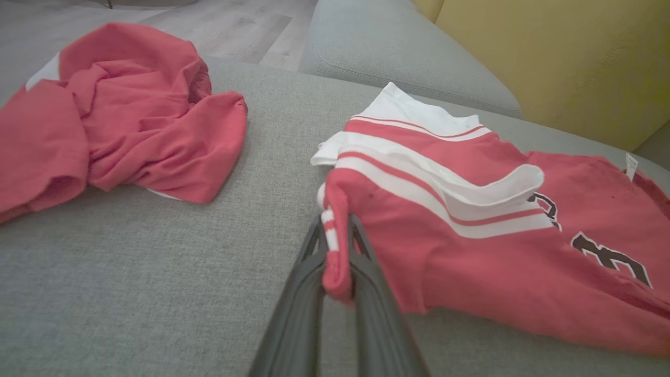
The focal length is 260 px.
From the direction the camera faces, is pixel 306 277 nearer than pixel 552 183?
Yes

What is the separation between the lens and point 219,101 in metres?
0.208

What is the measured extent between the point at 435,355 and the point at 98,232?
208mm

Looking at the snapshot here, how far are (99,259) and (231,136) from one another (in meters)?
0.114

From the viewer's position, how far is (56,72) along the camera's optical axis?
8.04 inches

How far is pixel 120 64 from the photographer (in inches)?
8.10

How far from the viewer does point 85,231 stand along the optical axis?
0.473 feet

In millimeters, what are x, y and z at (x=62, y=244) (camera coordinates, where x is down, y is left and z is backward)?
(26, 155, -137)

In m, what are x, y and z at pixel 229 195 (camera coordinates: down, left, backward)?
(-0.003, 0.075, -0.179)

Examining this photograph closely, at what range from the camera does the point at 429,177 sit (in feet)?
0.423

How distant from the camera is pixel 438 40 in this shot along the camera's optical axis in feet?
2.715

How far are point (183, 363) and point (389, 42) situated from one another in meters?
0.722

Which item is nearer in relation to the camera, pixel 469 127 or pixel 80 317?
pixel 80 317

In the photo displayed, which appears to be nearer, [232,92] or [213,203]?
[213,203]

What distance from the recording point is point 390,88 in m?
0.335

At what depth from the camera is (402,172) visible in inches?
4.71

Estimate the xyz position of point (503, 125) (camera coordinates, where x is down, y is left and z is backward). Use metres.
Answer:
(-0.110, -0.249, -0.374)

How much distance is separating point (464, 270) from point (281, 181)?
5.38 inches

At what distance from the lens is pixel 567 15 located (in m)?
0.585

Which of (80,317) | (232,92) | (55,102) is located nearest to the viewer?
(80,317)

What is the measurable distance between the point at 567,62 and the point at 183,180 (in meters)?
0.820

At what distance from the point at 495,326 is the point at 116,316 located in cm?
21.4

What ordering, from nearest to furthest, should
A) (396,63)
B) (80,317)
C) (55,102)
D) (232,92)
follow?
1. (80,317)
2. (55,102)
3. (232,92)
4. (396,63)
